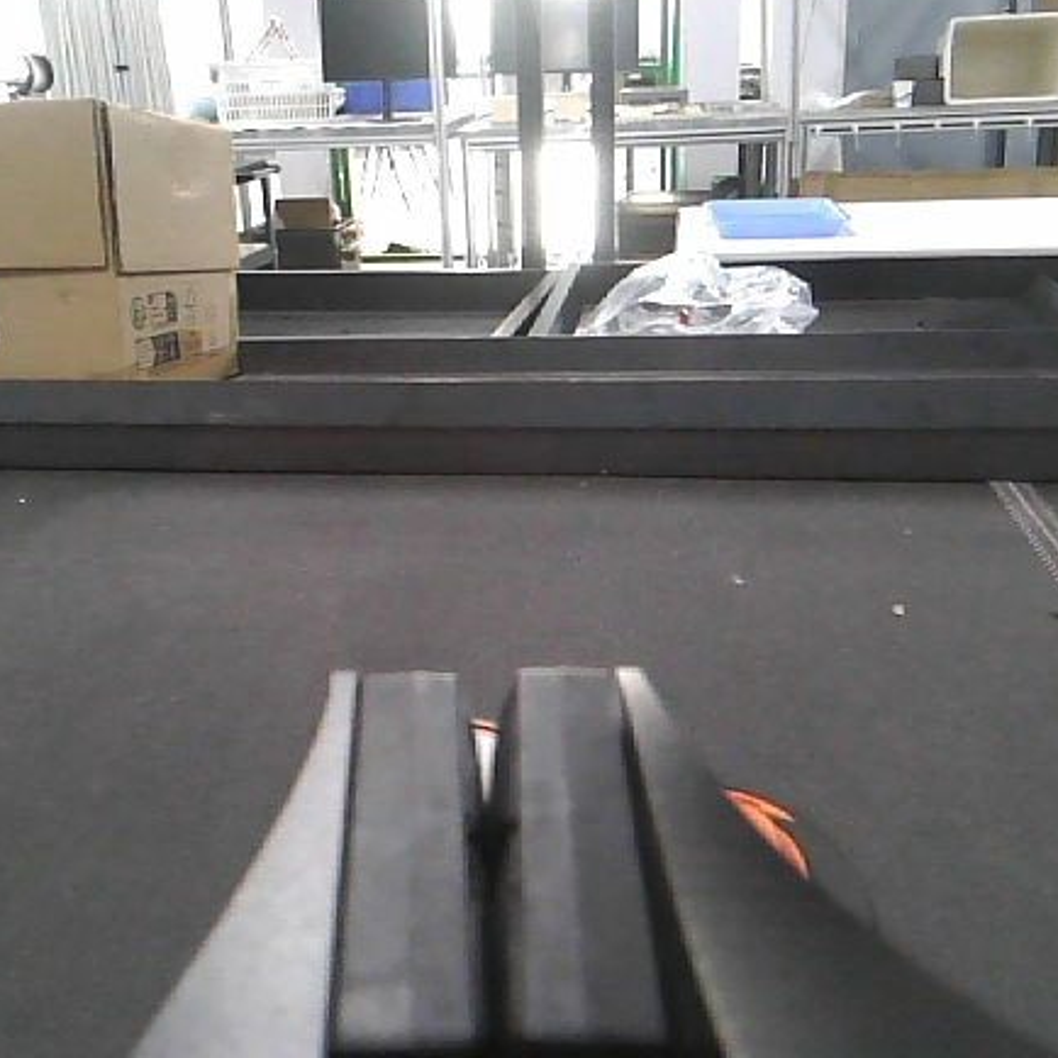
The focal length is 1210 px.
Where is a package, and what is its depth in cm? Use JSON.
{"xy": [681, 291], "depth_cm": 163.9}
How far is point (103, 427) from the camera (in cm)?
98.7
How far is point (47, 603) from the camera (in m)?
0.769
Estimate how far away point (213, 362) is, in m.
1.179
